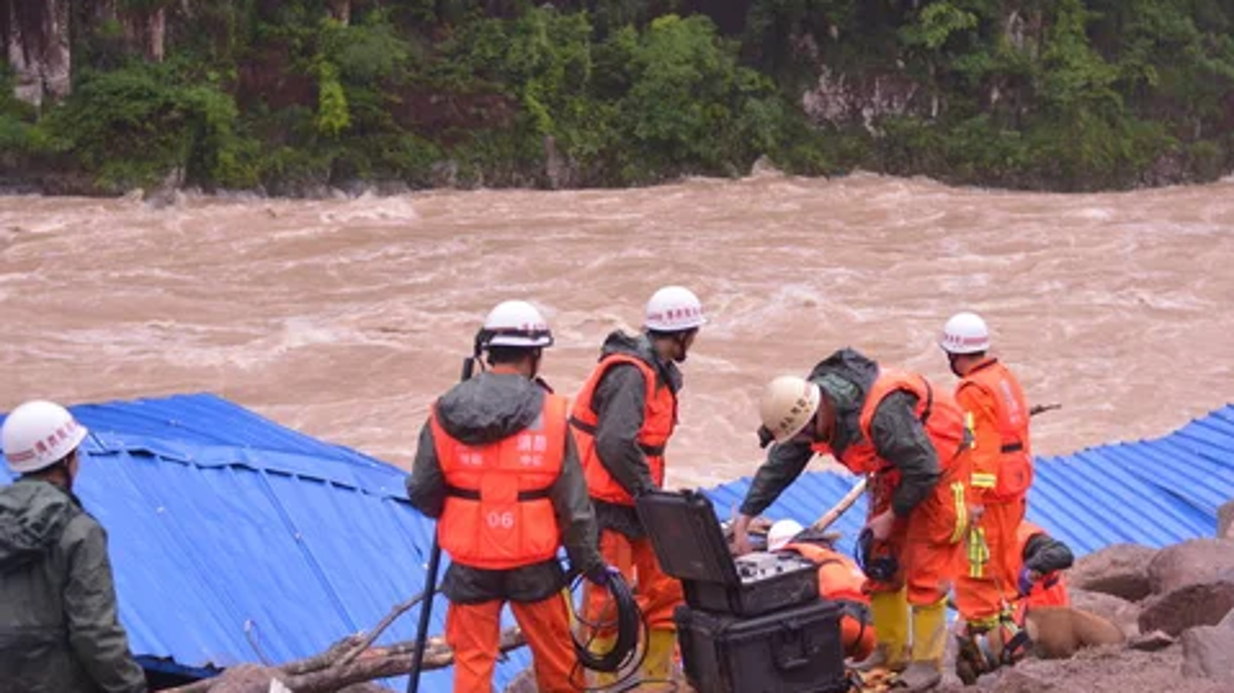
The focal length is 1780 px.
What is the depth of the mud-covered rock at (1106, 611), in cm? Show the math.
Opposite edges: (1070, 590), (1138, 631)
Physical span ≈ 44.1 cm
Span in the image = √((1138 − 1070)² + (631 − 590)²) = 79 px
Depth = focal length × physical span / span in the image = 1780 × 44.1 / 79 = 993.6 cm
